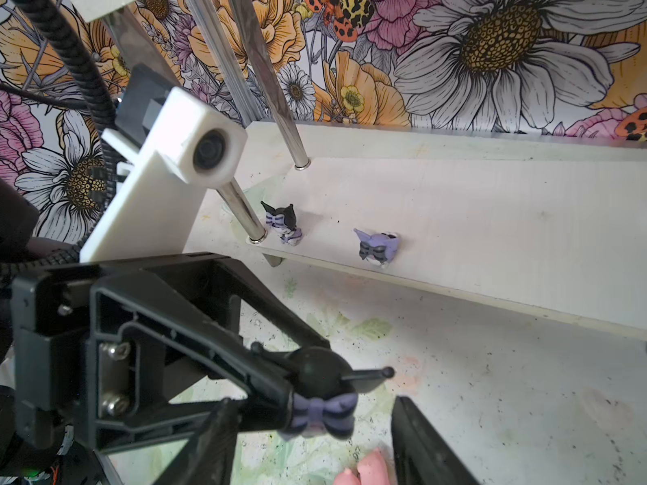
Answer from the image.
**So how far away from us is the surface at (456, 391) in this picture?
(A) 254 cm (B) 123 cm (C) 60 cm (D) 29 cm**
D

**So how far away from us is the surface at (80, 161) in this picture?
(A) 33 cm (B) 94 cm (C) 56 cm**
C

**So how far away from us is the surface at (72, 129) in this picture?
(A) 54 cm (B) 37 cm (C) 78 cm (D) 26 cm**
A

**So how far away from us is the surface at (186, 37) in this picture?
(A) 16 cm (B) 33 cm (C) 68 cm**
C

